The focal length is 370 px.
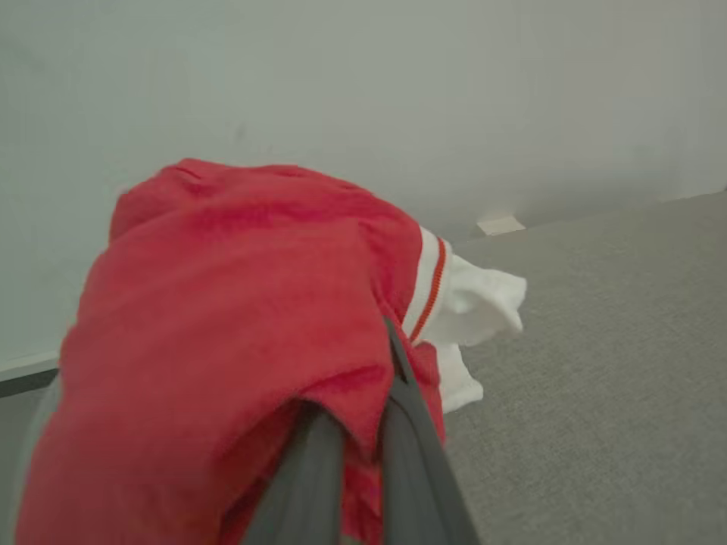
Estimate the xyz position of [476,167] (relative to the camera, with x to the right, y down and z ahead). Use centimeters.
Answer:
(14.8, -13.7, 49.3)

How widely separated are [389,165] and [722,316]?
341 millimetres

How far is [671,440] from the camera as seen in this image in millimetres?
154

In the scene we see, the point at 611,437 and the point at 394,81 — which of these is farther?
the point at 394,81

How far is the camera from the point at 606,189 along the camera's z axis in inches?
23.59

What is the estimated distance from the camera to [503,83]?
0.419 meters

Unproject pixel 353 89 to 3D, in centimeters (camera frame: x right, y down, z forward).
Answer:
(-1.1, -18.0, 37.8)

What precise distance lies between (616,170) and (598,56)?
0.694ft

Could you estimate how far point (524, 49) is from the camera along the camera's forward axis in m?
0.399

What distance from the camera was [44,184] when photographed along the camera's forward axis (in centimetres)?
34.6

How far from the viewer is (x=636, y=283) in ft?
0.806

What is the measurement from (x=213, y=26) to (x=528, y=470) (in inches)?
14.90

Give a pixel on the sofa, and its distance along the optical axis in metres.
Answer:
(643, 364), 0.186 metres

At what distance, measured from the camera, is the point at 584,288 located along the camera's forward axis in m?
0.240

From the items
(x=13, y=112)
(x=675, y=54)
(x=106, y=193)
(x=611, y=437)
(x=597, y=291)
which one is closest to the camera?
(x=611, y=437)

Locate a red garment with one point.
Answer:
[227, 319]

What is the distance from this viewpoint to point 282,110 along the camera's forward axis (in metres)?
0.371

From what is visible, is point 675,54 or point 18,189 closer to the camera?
point 18,189

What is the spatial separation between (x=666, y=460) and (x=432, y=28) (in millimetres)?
383
